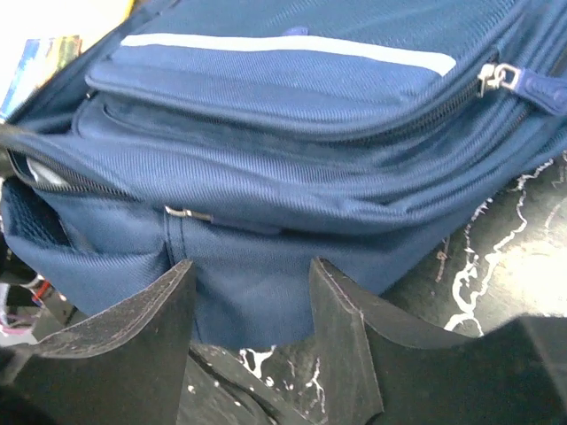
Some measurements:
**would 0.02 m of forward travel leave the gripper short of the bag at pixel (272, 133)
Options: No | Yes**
Yes

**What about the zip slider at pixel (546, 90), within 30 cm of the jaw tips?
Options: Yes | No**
Yes

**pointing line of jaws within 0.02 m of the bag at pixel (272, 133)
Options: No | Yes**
No

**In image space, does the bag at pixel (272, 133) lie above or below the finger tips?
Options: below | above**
above

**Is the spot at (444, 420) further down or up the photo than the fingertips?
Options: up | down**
down

